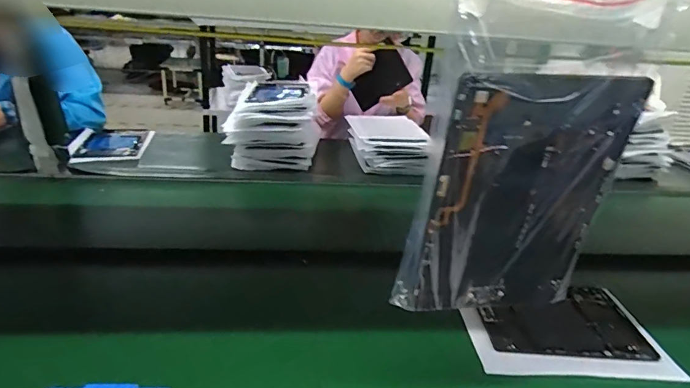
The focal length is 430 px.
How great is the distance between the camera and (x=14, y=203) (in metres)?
0.867

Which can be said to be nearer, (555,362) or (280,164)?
(555,362)

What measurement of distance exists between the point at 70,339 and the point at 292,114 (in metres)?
0.689

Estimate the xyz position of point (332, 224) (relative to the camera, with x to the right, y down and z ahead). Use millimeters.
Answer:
(-31, 75, 1050)

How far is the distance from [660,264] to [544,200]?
2.344 ft

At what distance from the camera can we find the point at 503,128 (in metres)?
0.333

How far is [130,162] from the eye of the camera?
105.3 centimetres

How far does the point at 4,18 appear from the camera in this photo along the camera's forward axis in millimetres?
843

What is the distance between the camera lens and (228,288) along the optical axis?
72.1 cm

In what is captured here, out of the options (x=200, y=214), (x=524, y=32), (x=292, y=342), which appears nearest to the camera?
(x=524, y=32)

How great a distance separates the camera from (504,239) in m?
0.395

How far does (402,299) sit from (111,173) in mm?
851

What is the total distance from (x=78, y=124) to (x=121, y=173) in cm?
36.9

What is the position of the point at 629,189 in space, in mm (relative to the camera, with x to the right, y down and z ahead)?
(833, -14, 1284)

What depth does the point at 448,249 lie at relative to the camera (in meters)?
0.397

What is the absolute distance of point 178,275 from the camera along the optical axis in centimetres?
73.2

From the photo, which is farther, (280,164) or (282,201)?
(280,164)

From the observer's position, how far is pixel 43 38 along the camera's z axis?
0.927 meters

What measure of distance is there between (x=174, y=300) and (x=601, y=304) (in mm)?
703

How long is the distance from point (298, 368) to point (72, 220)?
2.138 feet

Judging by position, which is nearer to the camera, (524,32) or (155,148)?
(524,32)

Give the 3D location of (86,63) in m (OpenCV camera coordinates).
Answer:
(-0.688, -0.348, 1.131)

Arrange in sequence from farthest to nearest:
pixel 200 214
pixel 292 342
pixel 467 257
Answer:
pixel 200 214 > pixel 292 342 > pixel 467 257
